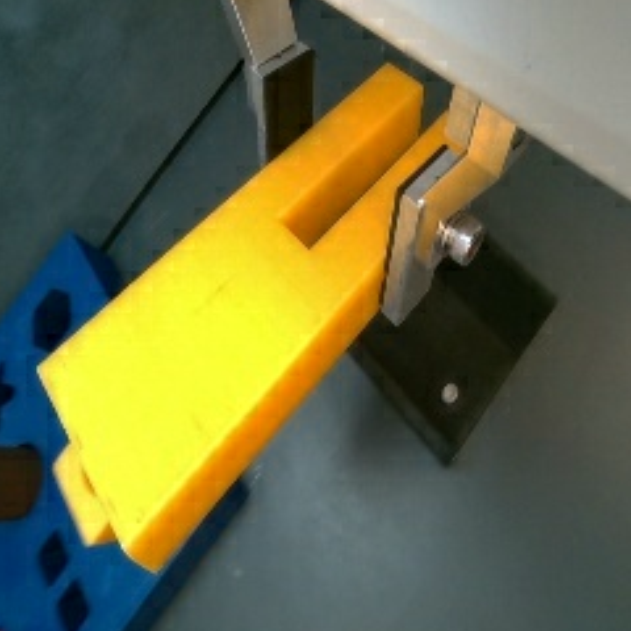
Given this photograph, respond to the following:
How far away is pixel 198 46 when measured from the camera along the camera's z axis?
1.267ft

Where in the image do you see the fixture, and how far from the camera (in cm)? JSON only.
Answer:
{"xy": [461, 348], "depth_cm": 29.5}

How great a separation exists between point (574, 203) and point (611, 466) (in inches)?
5.55

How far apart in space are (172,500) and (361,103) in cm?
13.1

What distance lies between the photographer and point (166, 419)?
111 mm

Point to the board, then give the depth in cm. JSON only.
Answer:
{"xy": [46, 490], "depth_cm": 30.7}

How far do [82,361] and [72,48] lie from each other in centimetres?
33.0

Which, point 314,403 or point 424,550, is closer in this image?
point 424,550

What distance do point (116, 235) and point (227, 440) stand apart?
35.2cm

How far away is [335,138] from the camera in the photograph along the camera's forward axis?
0.159 m

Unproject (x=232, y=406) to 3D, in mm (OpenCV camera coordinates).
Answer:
(-23, 19, 113)

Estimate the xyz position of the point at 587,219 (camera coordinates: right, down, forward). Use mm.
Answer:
(198, -53, 299)

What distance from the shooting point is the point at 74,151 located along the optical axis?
1.218 feet

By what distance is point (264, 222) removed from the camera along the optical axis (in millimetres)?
142

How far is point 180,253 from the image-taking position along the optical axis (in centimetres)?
13.7

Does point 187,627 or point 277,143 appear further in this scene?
point 187,627

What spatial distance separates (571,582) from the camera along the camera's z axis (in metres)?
0.256

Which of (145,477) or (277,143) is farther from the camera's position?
(277,143)

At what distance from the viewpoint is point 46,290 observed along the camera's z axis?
1.143 feet
